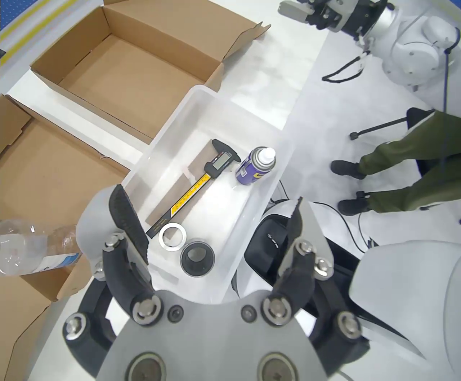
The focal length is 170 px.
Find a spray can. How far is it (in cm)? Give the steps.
Position in the image: (254, 168)
Edges: (247, 157), (265, 174)
Apparent size = √((265 − 247)² + (174 − 157)²) = 25 px
True size ≈ 4.0 cm
Depth = focal length × true size ÷ apparent size = 170 × 4.0 ÷ 25 = 27.2 cm
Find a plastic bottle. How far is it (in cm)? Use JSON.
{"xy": [33, 248], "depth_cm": 18.4}
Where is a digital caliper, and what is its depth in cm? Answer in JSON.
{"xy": [201, 183], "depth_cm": 33.9}
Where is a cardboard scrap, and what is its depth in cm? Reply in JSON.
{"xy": [197, 164], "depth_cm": 35.6}
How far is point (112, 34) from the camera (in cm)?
40.0
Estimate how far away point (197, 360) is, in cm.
4.8
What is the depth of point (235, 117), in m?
0.304
